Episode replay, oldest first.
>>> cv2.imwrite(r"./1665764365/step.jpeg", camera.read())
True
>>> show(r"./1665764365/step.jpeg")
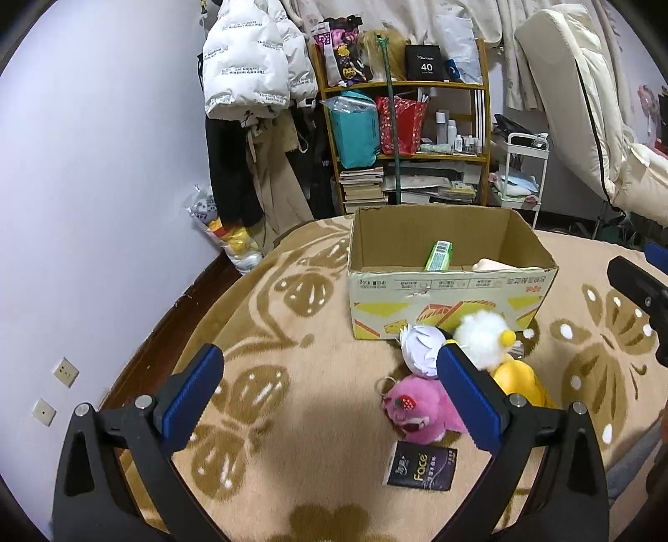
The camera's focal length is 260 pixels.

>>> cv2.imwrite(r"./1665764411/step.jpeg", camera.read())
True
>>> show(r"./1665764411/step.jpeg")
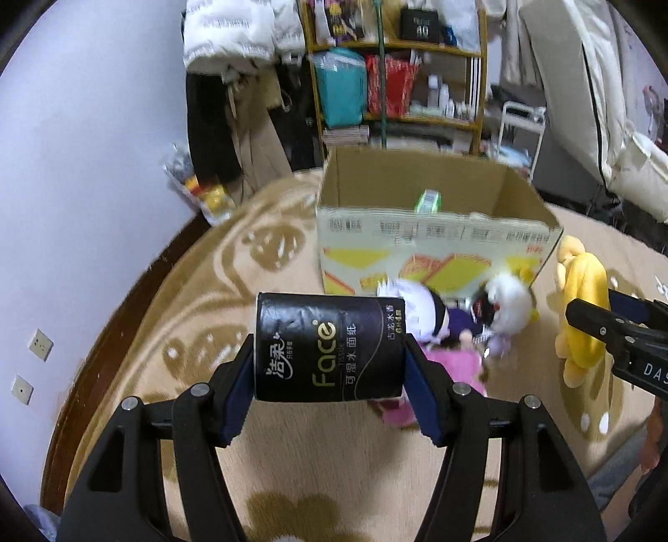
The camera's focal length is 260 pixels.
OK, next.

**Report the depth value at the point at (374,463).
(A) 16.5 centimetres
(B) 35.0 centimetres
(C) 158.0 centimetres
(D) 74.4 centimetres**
(A) 16.5 centimetres

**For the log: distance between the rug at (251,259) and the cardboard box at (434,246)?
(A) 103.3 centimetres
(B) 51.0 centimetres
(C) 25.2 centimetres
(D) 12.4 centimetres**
(C) 25.2 centimetres

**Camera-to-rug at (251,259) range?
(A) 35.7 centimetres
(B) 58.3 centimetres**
(A) 35.7 centimetres

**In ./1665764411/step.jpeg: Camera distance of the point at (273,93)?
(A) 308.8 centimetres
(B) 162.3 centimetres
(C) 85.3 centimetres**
(C) 85.3 centimetres

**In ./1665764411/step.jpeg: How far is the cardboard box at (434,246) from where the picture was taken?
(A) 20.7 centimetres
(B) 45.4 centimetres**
(A) 20.7 centimetres

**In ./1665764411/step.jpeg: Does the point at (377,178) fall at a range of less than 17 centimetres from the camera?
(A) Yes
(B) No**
(B) No

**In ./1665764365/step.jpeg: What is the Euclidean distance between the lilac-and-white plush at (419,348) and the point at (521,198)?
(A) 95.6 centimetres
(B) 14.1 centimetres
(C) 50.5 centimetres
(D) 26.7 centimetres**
(A) 95.6 centimetres

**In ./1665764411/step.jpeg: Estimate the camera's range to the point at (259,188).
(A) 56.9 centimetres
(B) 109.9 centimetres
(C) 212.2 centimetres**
(B) 109.9 centimetres

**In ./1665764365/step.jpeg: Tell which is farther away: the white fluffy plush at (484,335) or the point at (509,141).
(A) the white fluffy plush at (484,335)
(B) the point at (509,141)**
(B) the point at (509,141)

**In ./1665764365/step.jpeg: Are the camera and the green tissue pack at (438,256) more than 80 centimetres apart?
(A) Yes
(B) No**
(B) No

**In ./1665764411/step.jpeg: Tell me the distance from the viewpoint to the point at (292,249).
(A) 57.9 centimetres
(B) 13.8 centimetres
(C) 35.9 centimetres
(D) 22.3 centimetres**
(C) 35.9 centimetres

